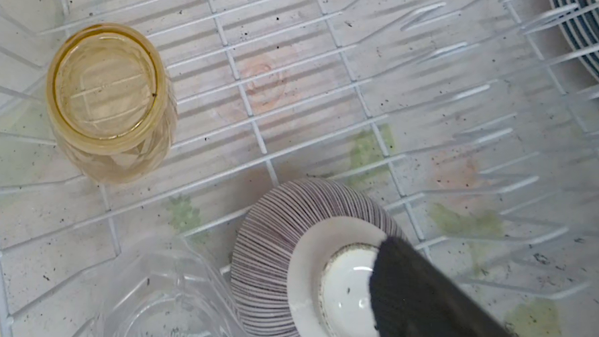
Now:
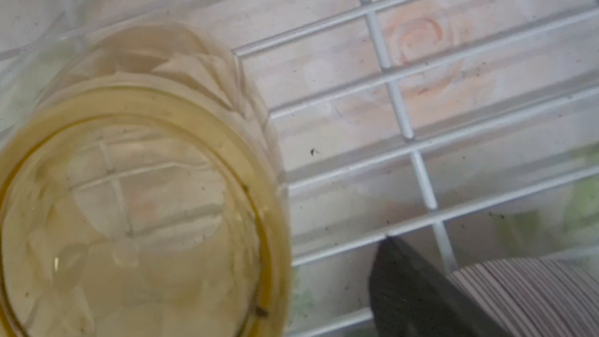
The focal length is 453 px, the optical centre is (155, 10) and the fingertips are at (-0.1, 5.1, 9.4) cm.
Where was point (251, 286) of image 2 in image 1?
[151, 88]
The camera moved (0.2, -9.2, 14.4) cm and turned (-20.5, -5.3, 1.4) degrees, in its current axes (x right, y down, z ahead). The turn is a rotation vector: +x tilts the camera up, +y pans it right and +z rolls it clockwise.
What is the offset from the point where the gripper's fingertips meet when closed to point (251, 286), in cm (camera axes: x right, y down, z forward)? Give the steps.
In image 1: (151, 88)
Lens distortion: small
Without the rotation = (151, 88) rotated by (20.5, 5.3, -1.4) degrees = (193, -76)
Disparity in y = -76 − 286 = -362 px
Pixels from centre = -76 − 10 = -86 px
Depth = (focal length × move down − pixels from centre × move ahead) / disparity = (453 × (-9.2) − (-86) × 14.4) / (-362) = (-4167.6 − (-1238.4)) / (-362) = -2929.2 / (-362) = 8.1 cm
Right of the camera ≈ 1.7 cm
Down from the camera ≈ 4.6 cm
From the fingertips = (right, down, depth) − fingertips = (1.7, 4.6, 8.1) − (-0.1, 5.1, 9.4) = (1.8, -0.5, -1.3) cm
Between the fingers? maybe
